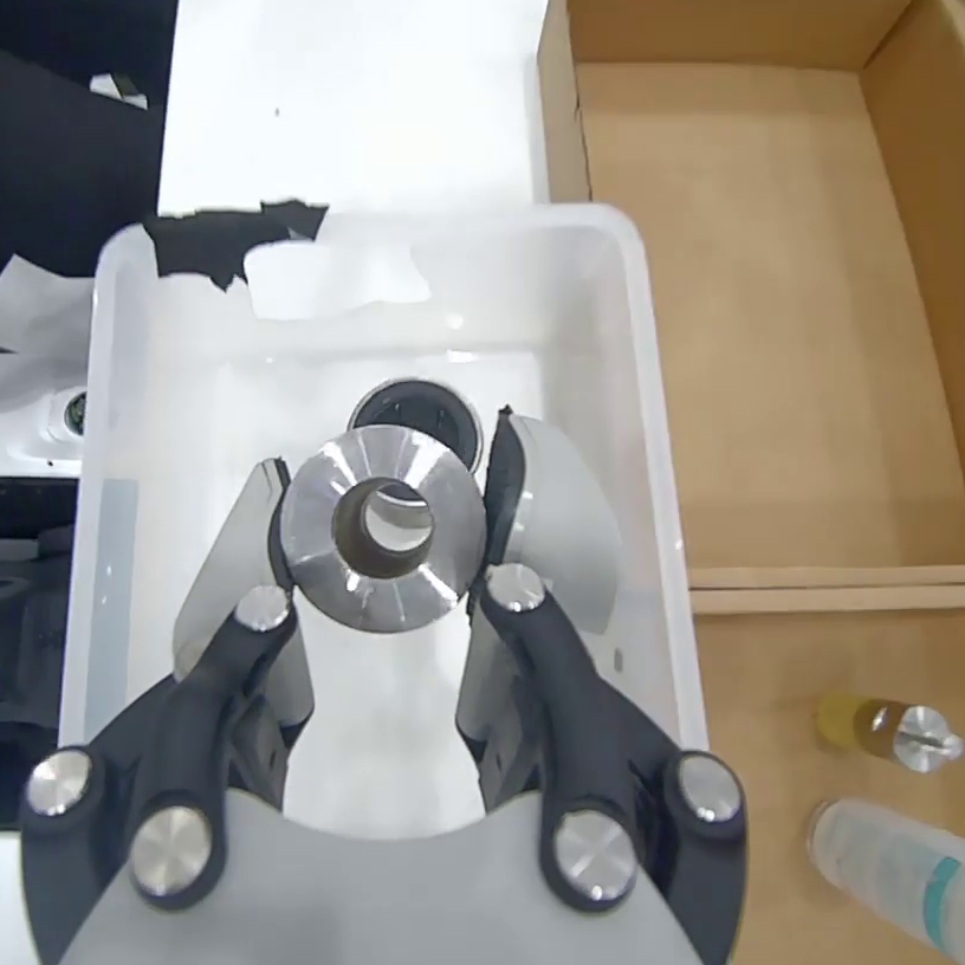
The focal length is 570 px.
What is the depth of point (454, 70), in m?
0.337
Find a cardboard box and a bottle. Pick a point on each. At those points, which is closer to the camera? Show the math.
Cardboard box: pixel (904, 206), depth ≈ 30.0 cm
Bottle: pixel (914, 734), depth ≈ 20.1 cm
Compare the depths: 20.1 < 30.0
Answer: bottle
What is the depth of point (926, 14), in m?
0.276
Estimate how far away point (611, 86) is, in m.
0.326
